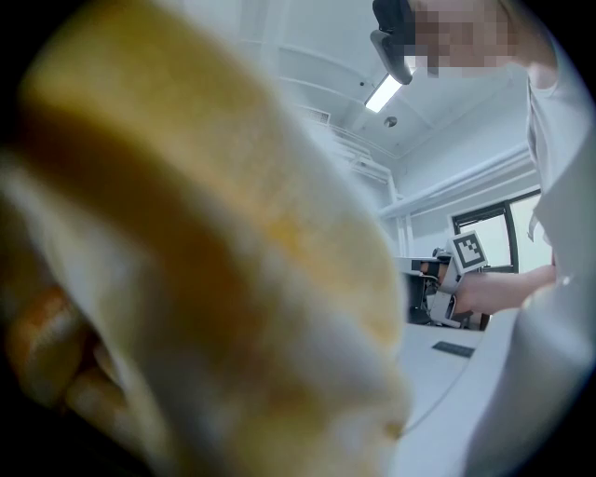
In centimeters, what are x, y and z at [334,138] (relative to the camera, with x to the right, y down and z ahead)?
(56.5, -160.1, 195.3)

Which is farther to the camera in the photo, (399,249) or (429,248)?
(399,249)

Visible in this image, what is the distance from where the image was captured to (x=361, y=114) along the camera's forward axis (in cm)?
160.1

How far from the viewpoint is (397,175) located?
2332 millimetres

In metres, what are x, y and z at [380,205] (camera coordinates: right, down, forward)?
(1.647, -0.660, 2.603)

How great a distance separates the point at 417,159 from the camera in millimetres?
1908

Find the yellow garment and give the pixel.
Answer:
(205,261)

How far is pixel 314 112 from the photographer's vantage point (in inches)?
57.83

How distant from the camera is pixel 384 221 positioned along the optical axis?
2.632 metres

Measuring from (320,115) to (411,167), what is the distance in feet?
6.222

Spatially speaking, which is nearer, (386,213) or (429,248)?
(429,248)

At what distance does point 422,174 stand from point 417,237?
1.092 meters

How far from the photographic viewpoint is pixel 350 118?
72.03 inches

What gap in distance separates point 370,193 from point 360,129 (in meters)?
1.222

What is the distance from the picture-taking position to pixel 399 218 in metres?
2.333

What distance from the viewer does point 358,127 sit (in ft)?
6.125

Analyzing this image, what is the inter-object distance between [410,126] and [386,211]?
1.643 m
